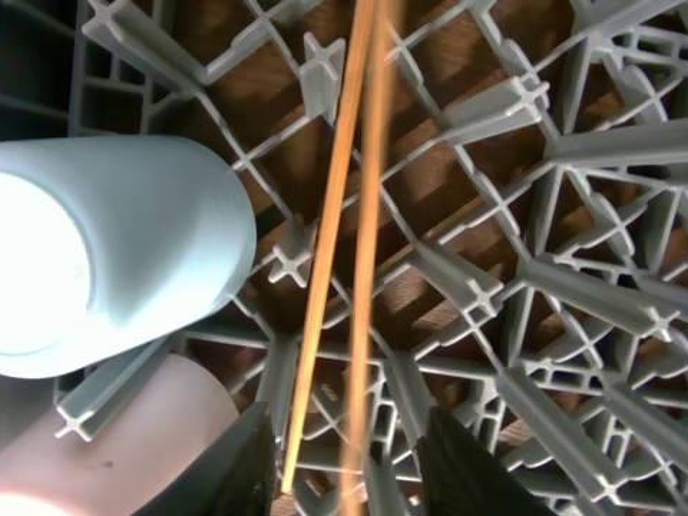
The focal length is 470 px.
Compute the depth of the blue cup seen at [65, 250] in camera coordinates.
10.6 cm

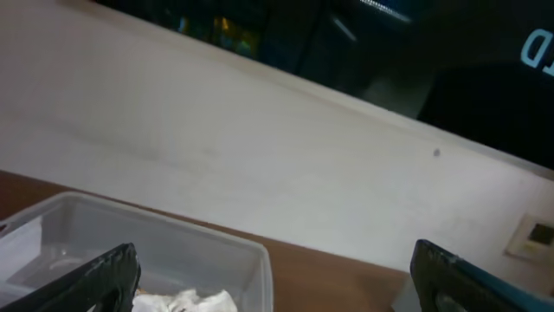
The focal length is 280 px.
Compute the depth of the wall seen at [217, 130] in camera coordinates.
61.5 cm

